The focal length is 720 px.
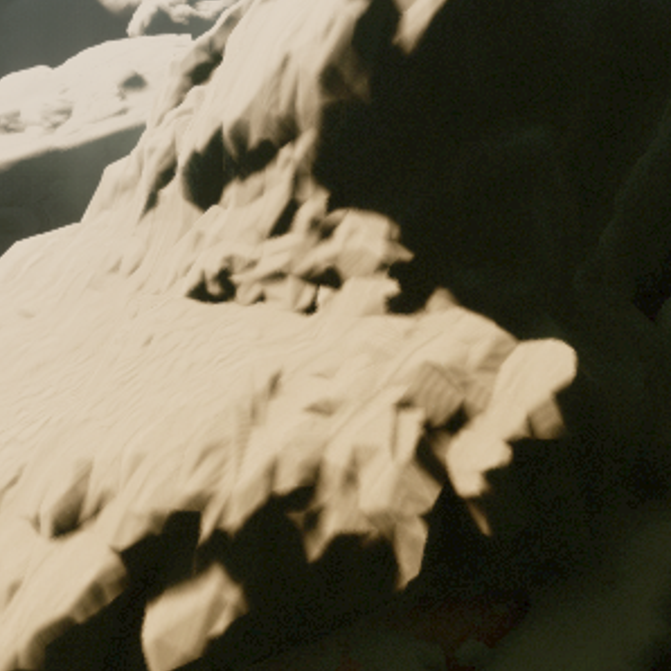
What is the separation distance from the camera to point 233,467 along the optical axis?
35.9 feet

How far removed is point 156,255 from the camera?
1861 centimetres

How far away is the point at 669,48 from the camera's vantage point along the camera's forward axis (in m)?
13.2

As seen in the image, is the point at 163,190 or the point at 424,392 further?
the point at 163,190

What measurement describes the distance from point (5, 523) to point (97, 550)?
286 centimetres

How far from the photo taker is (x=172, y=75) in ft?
68.0

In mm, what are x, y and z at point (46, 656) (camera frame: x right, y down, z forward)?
(-4749, 5301, 11357)

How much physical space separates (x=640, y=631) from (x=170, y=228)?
1385 centimetres

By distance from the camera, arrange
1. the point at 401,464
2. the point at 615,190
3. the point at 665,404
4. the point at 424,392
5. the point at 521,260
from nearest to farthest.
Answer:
1. the point at 401,464
2. the point at 424,392
3. the point at 521,260
4. the point at 665,404
5. the point at 615,190

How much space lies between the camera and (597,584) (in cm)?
1165

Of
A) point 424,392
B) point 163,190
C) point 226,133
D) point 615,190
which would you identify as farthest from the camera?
point 163,190

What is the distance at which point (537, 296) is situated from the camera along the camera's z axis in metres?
11.7

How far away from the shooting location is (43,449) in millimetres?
13792

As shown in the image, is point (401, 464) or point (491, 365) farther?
point (491, 365)

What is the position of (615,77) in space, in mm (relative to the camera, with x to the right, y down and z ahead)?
(4913, -4394, 13165)

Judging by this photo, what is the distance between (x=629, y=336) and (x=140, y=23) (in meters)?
63.6

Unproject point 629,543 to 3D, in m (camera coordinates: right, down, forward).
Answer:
(5.18, 3.70, 12.18)

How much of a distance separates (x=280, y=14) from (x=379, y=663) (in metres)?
12.5

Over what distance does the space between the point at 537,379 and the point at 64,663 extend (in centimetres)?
887

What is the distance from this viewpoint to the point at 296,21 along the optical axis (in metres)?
14.1

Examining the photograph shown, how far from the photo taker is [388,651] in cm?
1173

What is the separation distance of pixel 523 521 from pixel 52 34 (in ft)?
251

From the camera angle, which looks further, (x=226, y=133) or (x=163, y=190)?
(x=163, y=190)
